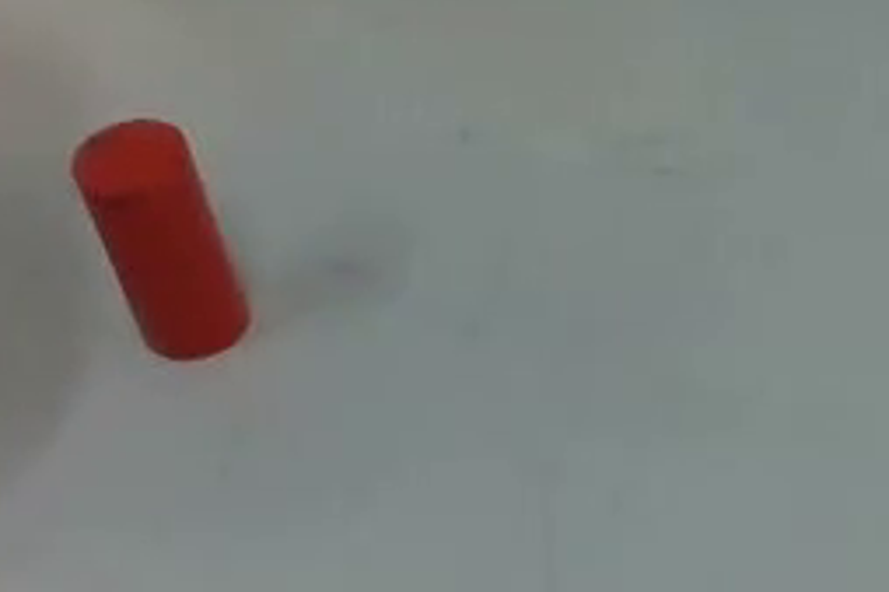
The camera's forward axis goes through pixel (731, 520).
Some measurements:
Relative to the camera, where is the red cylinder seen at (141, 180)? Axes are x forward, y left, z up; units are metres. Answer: (0.529, 0.145, 0.084)
